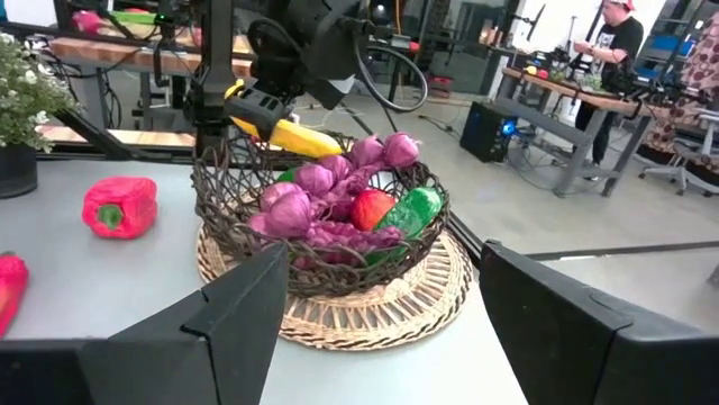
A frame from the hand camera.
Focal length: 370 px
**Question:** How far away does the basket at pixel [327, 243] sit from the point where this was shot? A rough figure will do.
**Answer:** Looks like 35cm.

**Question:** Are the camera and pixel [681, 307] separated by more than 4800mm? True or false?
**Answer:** False.

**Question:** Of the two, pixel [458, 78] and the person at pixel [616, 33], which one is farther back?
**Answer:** Pixel [458, 78] is the farther one.

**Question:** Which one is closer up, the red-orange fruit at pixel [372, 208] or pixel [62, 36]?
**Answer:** The red-orange fruit at pixel [372, 208] is closer.

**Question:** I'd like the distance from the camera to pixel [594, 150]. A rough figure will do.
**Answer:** Around 292cm.

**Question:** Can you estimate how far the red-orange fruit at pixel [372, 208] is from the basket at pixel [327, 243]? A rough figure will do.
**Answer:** Looks like 15cm.

